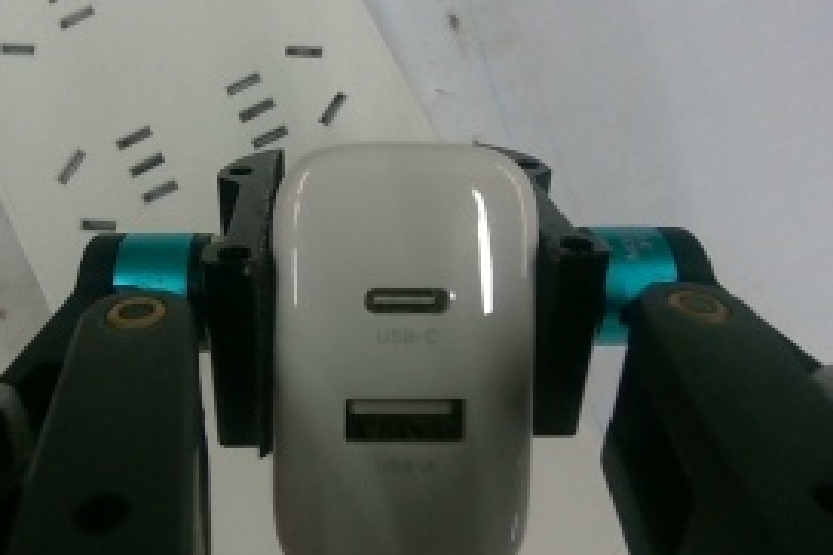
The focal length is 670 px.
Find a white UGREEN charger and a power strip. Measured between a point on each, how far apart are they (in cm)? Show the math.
White UGREEN charger: at (402, 240), depth ≈ 8.7 cm
Power strip: at (154, 38), depth ≈ 14.0 cm
Offset in the image plane ≈ 6.3 cm
Depth offset = 14.0 - 8.7 = 5.3 cm
Distance = sqrt(offset in the image plane^2 + depth offset^2) = sqrt(6.3^2 + 5.3^2) = 8.2 cm
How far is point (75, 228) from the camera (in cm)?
13.7
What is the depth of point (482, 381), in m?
0.086
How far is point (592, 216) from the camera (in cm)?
16.3
